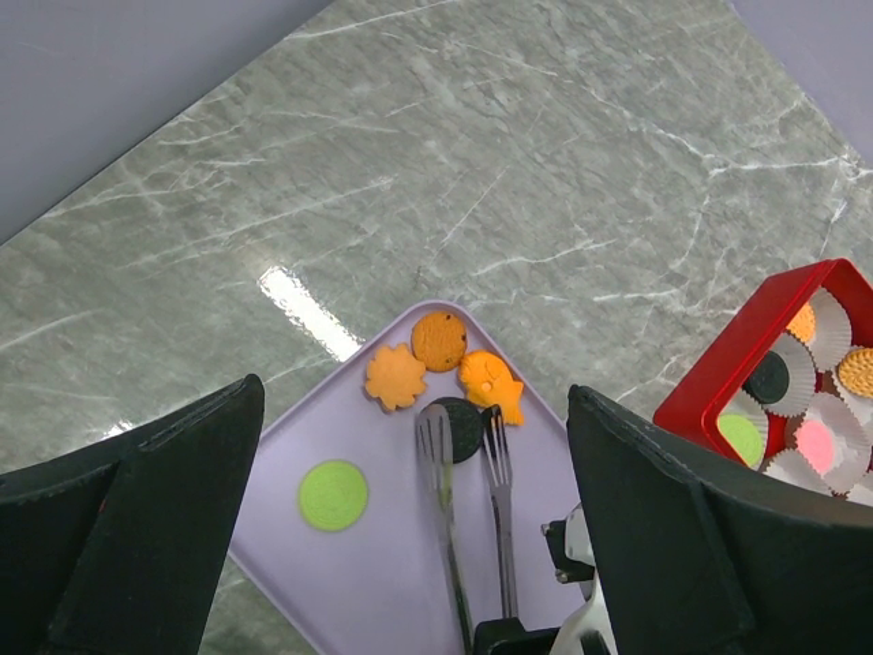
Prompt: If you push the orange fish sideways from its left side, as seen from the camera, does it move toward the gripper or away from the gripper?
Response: away from the gripper

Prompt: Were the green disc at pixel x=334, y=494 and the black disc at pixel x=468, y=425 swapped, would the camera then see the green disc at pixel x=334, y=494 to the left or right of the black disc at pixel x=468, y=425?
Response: right

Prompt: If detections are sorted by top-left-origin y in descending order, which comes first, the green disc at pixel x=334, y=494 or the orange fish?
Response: the green disc

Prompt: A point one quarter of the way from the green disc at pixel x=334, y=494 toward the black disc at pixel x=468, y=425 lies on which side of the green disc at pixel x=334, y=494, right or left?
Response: right

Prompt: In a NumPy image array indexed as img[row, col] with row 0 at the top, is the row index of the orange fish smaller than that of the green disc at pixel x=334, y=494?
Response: yes

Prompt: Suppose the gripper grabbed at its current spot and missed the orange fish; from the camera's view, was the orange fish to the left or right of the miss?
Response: right

